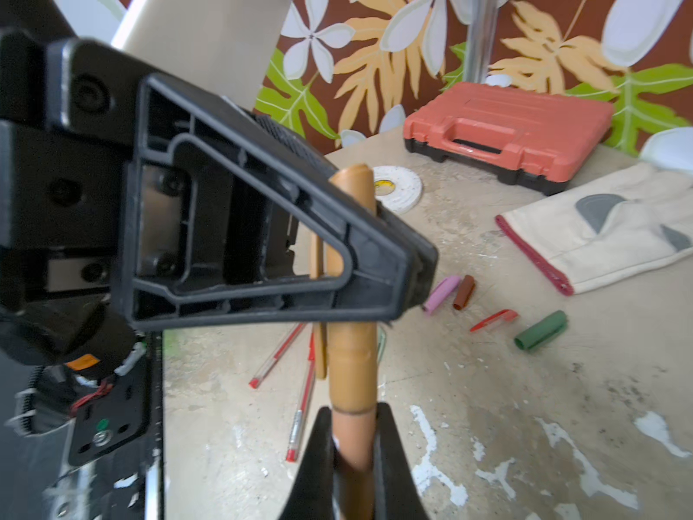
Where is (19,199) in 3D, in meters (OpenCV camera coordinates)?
(-0.074, -0.013, 0.066)

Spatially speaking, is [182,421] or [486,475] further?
[182,421]

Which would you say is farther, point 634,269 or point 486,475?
point 634,269

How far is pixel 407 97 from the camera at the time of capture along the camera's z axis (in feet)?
2.114

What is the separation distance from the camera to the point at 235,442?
0.876 feet

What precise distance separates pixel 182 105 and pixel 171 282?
0.140ft

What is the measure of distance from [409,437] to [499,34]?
0.717 m

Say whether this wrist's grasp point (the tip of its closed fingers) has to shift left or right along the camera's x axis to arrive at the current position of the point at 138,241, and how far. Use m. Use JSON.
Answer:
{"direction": "left", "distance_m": 0.055}

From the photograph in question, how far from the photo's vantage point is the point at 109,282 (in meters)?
0.090

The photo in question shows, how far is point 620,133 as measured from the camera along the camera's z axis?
479mm

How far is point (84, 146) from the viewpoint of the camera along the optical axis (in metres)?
0.071

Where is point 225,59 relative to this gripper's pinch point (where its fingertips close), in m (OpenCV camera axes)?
(-0.043, -0.117, 0.008)

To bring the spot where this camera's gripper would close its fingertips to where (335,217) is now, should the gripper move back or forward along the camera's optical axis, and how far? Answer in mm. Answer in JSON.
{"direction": "back", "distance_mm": 30}

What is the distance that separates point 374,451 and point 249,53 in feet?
0.430

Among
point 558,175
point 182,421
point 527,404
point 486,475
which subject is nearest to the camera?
point 486,475

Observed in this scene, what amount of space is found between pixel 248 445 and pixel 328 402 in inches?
3.10

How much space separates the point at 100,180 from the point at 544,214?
439 mm

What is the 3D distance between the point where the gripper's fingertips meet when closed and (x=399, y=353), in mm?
212

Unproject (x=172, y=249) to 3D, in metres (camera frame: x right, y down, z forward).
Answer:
(-0.050, -0.003, 0.083)

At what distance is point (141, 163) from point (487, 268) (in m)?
0.353

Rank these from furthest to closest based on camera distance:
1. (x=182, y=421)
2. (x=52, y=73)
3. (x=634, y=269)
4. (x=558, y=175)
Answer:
(x=558, y=175), (x=634, y=269), (x=182, y=421), (x=52, y=73)

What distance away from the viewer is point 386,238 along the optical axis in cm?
6.0

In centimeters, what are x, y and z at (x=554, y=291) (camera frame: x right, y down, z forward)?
(22.3, 3.2, 31.5)

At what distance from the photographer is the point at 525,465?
0.226 metres

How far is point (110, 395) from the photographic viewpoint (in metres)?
0.304

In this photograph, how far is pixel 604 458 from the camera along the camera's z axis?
0.221 metres
